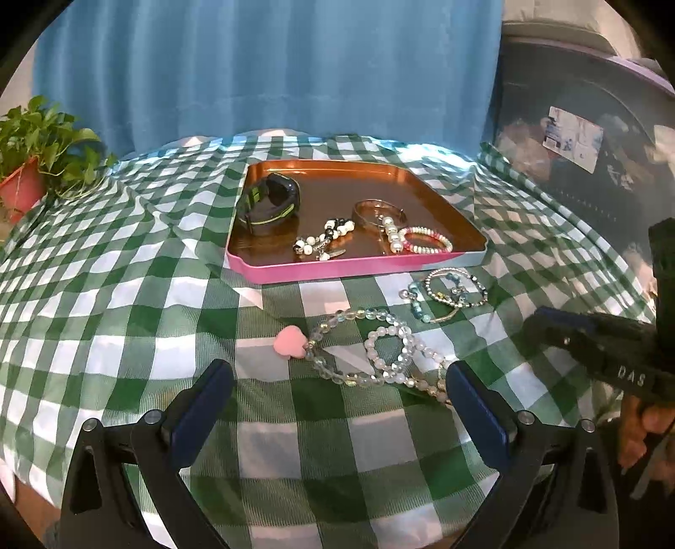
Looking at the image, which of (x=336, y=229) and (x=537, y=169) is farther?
(x=537, y=169)

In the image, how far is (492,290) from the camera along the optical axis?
203mm

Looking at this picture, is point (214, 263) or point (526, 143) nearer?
point (214, 263)

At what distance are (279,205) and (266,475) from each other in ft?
0.702

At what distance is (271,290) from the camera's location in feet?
0.600

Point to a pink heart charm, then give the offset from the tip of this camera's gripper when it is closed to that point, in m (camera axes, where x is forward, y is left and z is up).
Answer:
[290,343], offset (0.018, 0.028, 0.001)

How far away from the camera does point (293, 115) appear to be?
1.581 feet

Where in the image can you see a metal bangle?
(377,211)

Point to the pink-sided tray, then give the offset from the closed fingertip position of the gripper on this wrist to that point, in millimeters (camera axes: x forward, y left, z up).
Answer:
(337, 266), offset (61, 0, 49)

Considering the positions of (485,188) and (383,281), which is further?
(485,188)

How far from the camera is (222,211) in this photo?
25.8cm

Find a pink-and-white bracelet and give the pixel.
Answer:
[426, 240]

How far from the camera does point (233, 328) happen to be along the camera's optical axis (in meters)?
0.156

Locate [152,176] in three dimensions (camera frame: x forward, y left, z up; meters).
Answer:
(0.349, 0.336, 0.197)

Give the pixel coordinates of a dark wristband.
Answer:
[270,202]

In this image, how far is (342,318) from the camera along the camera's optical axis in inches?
6.77

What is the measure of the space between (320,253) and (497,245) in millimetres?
211

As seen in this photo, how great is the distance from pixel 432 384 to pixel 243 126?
595 mm

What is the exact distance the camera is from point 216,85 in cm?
37.7

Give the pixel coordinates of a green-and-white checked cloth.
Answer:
(105, 295)

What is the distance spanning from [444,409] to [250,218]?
0.708 ft

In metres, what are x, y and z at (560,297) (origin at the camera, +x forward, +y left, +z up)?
(0.199, -0.235, -0.012)

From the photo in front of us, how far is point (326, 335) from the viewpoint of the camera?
16.1 centimetres
